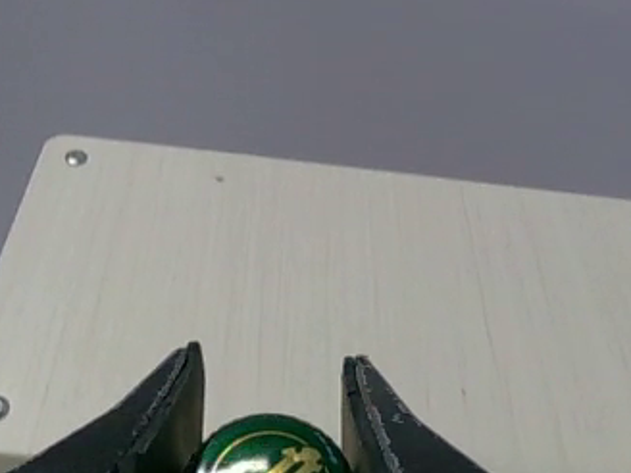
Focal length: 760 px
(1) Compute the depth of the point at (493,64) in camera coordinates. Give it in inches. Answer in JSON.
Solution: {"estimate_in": 22.1}
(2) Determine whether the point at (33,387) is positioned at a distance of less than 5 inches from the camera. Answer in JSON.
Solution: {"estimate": false}
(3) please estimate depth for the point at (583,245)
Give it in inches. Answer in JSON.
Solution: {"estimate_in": 16.6}
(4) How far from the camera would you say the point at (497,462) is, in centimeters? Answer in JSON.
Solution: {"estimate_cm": 31.5}
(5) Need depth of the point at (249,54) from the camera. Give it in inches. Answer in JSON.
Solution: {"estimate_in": 22.0}
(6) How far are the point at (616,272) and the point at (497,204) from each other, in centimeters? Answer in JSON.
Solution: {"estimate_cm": 7.5}
